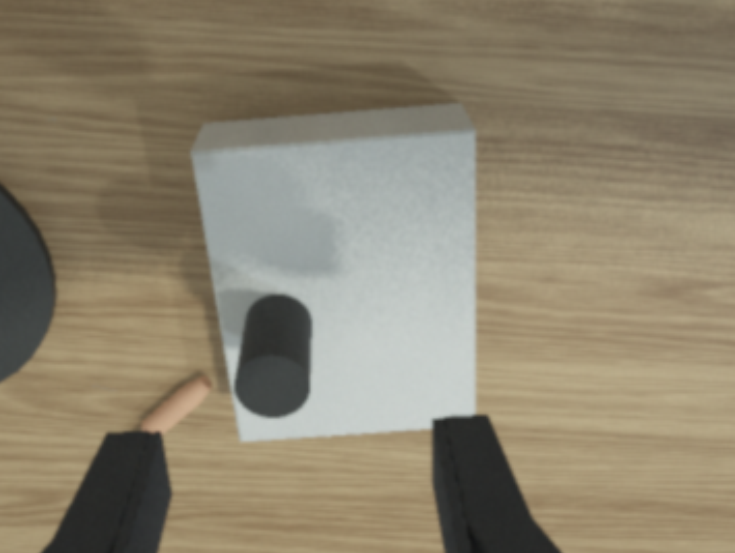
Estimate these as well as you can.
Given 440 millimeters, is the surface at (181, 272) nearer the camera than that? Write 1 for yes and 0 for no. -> 1
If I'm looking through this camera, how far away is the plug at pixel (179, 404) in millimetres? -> Somewhere near 254 millimeters.
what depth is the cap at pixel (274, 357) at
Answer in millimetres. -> Roughly 190 millimeters from the viewpoint.
